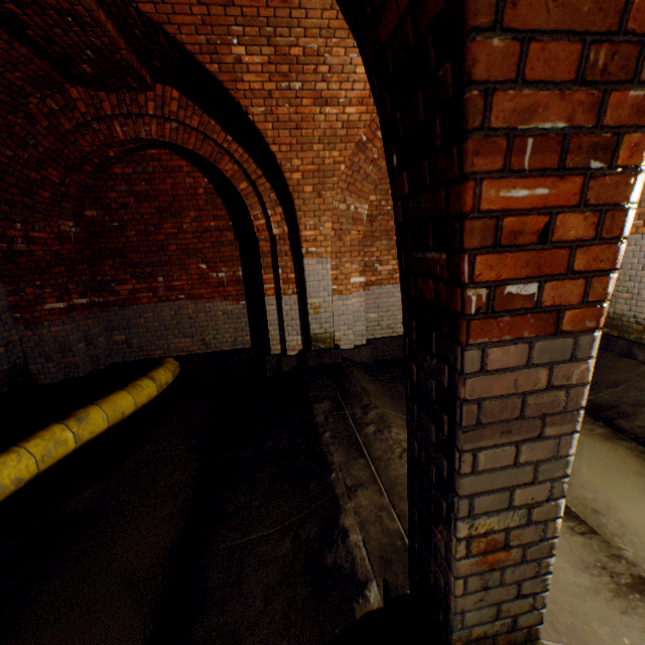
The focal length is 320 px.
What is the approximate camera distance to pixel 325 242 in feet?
17.1

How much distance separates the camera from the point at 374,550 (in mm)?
2256

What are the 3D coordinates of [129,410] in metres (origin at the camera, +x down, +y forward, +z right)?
(1.28, 4.70, -2.81)

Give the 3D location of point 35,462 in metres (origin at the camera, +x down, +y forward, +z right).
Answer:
(1.48, 3.42, -3.04)

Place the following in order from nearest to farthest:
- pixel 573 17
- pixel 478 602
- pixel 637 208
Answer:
1. pixel 573 17
2. pixel 478 602
3. pixel 637 208

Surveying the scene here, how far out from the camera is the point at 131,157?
535cm

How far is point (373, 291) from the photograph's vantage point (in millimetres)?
6293

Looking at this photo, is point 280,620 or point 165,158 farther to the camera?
point 165,158

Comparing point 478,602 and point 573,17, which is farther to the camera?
point 478,602

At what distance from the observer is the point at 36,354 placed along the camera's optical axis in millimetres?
5172

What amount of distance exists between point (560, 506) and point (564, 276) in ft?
2.89

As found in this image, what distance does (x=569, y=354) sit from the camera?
1.02 metres

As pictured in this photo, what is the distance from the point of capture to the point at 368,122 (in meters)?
4.41

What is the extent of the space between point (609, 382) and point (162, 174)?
7.86 m

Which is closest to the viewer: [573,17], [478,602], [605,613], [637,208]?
[573,17]

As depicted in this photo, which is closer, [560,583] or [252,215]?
[560,583]

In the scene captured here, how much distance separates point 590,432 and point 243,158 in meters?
6.13

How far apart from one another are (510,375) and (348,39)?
4.09 m

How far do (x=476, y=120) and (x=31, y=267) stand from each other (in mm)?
6433

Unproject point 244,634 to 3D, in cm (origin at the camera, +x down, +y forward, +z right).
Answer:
(202, 209, -51)

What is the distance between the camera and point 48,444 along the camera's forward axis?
11.8 ft

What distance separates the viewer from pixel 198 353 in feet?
20.7

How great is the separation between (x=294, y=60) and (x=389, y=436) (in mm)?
4319
